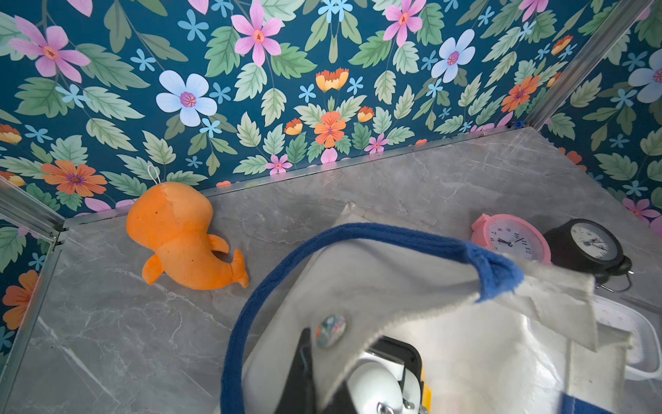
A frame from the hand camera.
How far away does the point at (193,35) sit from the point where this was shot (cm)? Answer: About 32.6 cm.
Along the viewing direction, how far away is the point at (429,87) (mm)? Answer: Estimated at 496 mm.
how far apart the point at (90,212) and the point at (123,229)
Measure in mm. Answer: Close to 107 mm.
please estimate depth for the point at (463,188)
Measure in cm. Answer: I'd say 51.3 cm.
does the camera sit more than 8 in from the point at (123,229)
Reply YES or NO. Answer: YES
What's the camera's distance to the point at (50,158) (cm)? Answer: It's 39.2 cm away.
